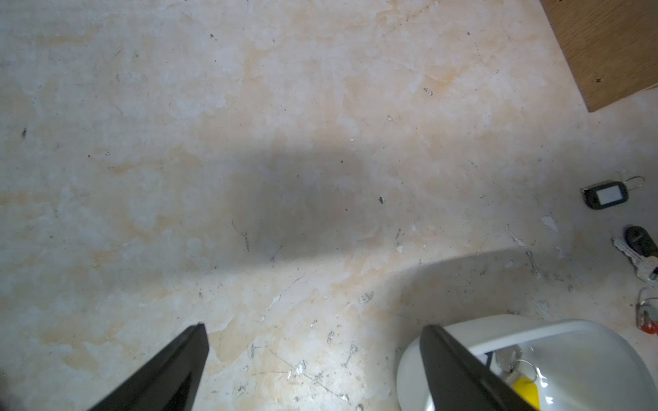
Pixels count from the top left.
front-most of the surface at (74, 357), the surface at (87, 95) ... The surface at (74, 357)
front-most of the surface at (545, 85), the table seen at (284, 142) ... The table seen at (284, 142)
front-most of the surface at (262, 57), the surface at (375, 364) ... The surface at (375, 364)
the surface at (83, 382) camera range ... 17 cm
